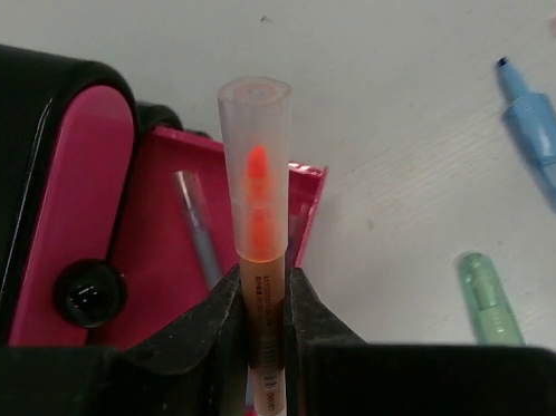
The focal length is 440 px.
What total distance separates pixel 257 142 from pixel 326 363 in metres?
0.06

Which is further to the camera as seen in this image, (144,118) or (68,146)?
(144,118)

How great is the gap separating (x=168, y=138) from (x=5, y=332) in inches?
4.88

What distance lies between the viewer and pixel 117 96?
0.20 m

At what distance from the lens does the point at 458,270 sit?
11.90 inches

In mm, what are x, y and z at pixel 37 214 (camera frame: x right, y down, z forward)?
(-92, 3, 168)

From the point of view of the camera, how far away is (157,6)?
36.8 centimetres

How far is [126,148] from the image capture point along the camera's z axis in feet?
0.70

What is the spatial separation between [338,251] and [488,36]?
0.19 metres

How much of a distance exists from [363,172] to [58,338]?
0.730 feet

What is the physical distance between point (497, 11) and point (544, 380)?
1.142 ft

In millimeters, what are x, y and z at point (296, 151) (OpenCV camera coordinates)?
(14, -43, 334)

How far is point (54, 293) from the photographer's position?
182 mm

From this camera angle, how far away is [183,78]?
0.36m

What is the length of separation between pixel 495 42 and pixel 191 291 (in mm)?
270

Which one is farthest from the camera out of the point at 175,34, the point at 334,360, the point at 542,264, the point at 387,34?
the point at 175,34

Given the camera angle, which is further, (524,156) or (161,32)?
(161,32)

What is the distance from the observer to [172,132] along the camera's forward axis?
244 millimetres

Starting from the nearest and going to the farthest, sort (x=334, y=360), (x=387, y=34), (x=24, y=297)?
(x=334, y=360) → (x=24, y=297) → (x=387, y=34)

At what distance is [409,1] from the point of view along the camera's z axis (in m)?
0.33

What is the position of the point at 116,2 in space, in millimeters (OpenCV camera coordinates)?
(-136, -173, 376)

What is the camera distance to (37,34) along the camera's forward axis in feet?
1.28

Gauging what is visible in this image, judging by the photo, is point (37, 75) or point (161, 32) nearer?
point (37, 75)
